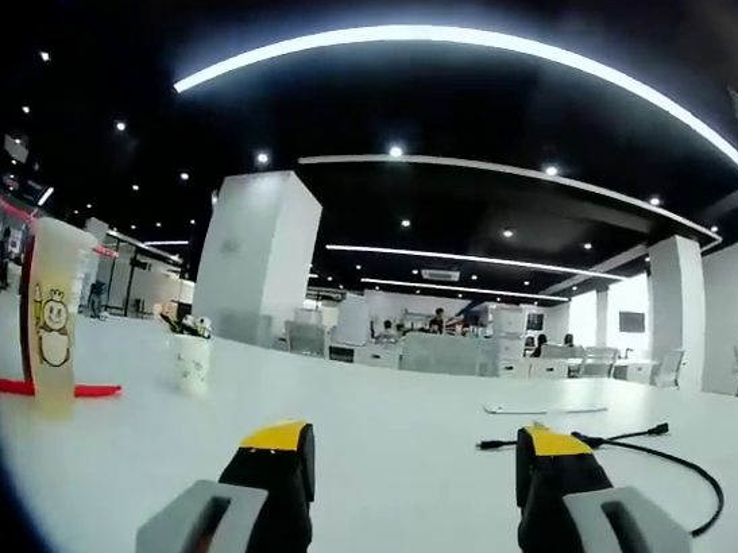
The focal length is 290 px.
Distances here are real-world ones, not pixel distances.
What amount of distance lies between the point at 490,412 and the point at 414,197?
380.9 centimetres

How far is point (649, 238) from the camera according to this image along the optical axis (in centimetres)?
304.1

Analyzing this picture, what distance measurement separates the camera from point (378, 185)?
3.859 m

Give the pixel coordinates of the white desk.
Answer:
[404,390]

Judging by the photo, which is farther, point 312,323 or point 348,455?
point 312,323

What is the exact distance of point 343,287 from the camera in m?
5.798

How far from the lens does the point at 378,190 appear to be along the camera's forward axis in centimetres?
398.4

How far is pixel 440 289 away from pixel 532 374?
11.264ft

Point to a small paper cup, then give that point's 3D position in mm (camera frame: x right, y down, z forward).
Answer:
[193, 360], at (-287, 128, 381)

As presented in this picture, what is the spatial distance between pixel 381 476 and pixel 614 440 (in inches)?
13.52

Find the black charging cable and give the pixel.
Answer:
(657, 455)

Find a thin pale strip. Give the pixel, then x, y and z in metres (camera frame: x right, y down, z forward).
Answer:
[544, 412], at (0.354, 0.281, 0.457)

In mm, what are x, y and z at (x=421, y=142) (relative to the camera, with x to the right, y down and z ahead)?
(541, -1502, 2889)

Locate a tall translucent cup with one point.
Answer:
[54,313]

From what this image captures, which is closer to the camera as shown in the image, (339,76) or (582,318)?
(339,76)

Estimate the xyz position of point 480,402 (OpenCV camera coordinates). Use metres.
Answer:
(0.252, 0.292, 0.575)

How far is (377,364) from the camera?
2.411 meters

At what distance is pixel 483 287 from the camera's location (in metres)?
5.338

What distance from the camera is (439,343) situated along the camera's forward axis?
1.250m

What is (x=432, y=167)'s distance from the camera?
328.2 cm

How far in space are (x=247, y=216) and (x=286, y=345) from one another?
1.514 m
